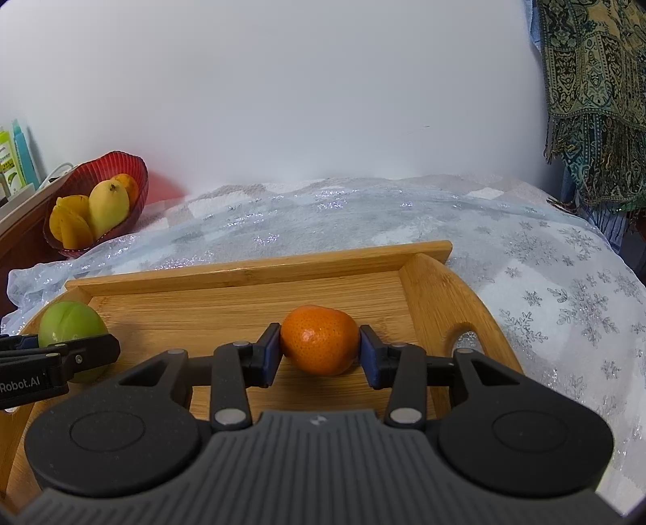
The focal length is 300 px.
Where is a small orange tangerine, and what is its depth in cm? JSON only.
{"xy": [319, 339], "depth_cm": 12.2}
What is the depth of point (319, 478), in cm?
4.1
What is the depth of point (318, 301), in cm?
21.0
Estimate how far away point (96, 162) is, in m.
0.447
